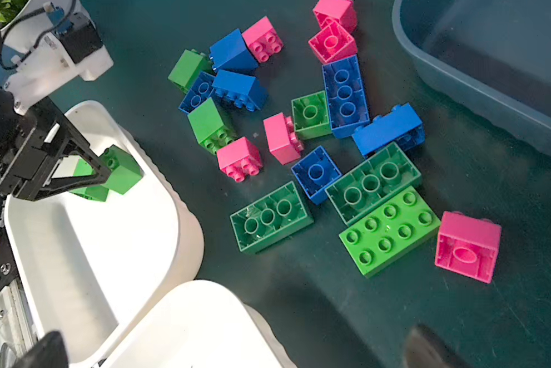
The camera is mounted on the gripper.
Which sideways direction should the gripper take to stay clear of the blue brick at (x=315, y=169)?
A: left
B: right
A
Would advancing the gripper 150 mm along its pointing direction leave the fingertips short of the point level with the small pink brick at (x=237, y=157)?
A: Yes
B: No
A
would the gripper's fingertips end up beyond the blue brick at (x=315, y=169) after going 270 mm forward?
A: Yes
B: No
A
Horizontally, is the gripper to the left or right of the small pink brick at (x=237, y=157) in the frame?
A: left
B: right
A
